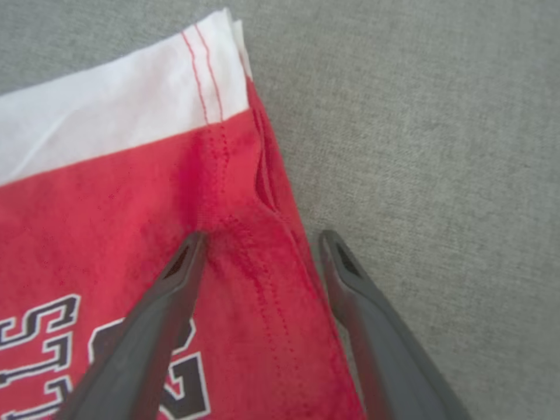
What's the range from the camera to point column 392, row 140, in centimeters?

Its depth is about 9.0cm.

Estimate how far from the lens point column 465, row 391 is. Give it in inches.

Its depth is about 3.2in.

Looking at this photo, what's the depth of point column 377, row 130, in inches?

The depth is 3.6in.

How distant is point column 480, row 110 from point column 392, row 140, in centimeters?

My estimate is 2.8cm.

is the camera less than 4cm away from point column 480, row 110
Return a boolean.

false

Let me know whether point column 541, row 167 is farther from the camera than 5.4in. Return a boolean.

false

